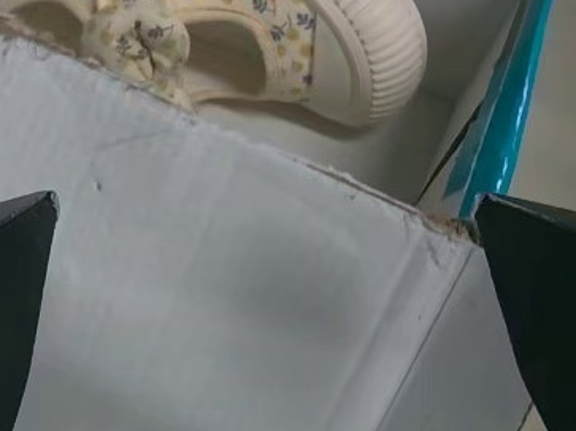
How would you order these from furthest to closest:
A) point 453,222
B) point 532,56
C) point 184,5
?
point 184,5 → point 532,56 → point 453,222

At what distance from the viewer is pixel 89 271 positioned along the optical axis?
0.15 metres

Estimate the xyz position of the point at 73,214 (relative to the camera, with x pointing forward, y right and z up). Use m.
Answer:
(0.149, -0.052, 0.000)

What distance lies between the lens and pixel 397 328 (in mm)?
142

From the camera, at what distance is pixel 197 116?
143 millimetres

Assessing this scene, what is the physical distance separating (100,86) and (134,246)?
3.9cm

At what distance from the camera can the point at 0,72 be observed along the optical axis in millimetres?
145

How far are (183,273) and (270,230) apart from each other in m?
0.02

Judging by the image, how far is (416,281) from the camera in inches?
5.51

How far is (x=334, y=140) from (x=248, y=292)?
12.5 centimetres

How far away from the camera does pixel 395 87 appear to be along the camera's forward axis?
0.745 feet

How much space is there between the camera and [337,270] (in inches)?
5.63

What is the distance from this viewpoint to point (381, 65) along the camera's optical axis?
218 millimetres

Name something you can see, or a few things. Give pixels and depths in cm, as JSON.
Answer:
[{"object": "shoe", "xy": [234, 0], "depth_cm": 21.3}]

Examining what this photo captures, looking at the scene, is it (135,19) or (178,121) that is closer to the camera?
(178,121)

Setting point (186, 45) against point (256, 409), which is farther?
point (186, 45)

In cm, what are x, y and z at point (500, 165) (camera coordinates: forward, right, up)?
(16.3, 5.3, 1.3)
